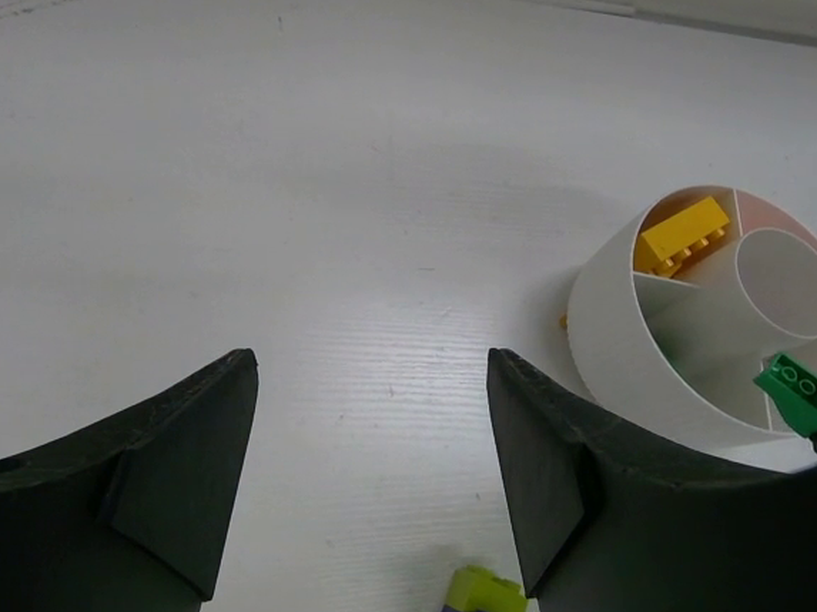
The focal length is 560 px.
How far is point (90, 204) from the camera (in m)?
0.345
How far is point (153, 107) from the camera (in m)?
0.380
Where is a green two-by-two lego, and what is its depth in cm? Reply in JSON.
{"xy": [809, 404], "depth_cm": 22.7}
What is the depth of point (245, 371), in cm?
14.0
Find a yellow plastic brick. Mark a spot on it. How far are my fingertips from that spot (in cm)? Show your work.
Where the fingertips would meet: pixel (368, 359), depth: about 14.9 cm
Yellow plastic brick: pixel (676, 240), depth: about 31.1 cm
Forward = object depth - fingertip depth = 31.1 - 14.9 = 16.2 cm
Right of the fingertips: about 16.6 cm
Down from the fingertips: about -4.9 cm
Straight-line distance = sqrt(forward^2 + right^2 + down^2) = sqrt(16.2^2 + 16.6^2 + (-4.9)^2) = 23.7 cm
